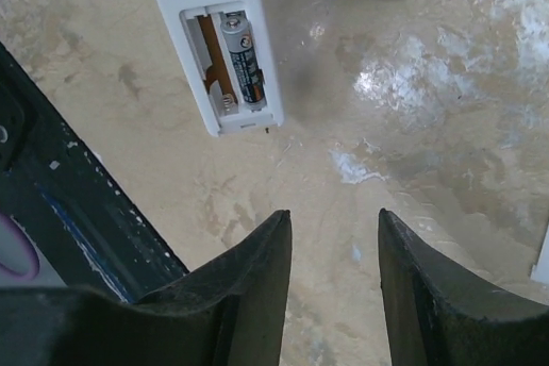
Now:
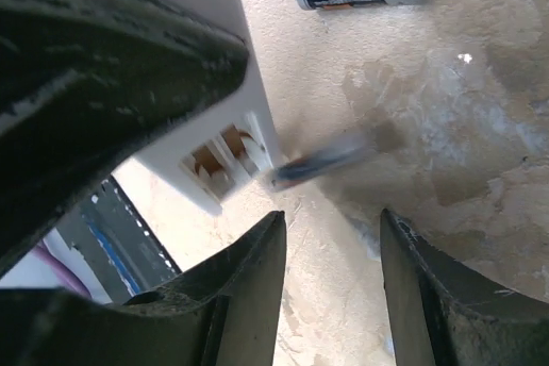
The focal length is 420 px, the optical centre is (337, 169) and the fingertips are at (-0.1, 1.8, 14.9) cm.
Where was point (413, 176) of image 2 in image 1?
[383, 115]
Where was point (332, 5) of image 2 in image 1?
out of view
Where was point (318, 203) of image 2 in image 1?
[305, 143]
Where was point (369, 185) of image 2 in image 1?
[349, 124]
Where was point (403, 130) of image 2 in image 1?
[379, 82]
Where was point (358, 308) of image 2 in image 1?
[331, 226]
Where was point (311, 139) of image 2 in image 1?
[306, 91]
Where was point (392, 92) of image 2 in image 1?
[372, 55]
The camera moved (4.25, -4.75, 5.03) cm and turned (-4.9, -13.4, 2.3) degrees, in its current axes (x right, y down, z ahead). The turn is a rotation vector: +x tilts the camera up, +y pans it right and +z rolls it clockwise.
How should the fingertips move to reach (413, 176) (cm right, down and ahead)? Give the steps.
Match in image 1: (383, 115)
Lens distortion: small
Corrected for the turn = (383, 115) rotated by (4.9, 13.4, -2.3) degrees = (485, 70)
Disparity in y = 70 - 176 = -106 px
Pixels from centre = 70 - 169 = -99 px
Depth = (focal length · move down - pixels from centre · move ahead) / disparity = (420 · (-4.75) - (-99) · 5.03) / (-106) = (-1995 - (-497.97)) / (-106) = -1497.03 / (-106) = 14.1 cm
Right of the camera = (x - centre x) · depth / focal length = (413 - 337) · 14.1 / 420 = 2.6 cm
Down from the camera = (y - centre y) · depth / focal length = (176 - 169) · 14.1 / 420 = 0.2 cm
Offset = (right, down, depth) - fingertips = (2.6, 0.2, 14.1) - (-0.1, 1.8, 14.9) = (2.7, -1.6, -0.8) cm
Between the fingers? maybe
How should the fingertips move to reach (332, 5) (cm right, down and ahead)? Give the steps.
Match in image 1: out of view, so can't triangulate
Depth ≈ 13.1 cm
Right of the camera = (x - centre x) · depth / focal length = (332 - 337) · 13.1 / 420 = -0.2 cm
Down from the camera = (y - centre y) · depth / focal length = (5 - 169) · 13.1 / 420 = -5.1 cm
Offset = (right, down, depth) - fingertips = (-0.2, -5.1, 13.1) - (-0.1, 1.8, 14.9) = (-0.1, -6.9, -1.8) cm
Between the fingers? no
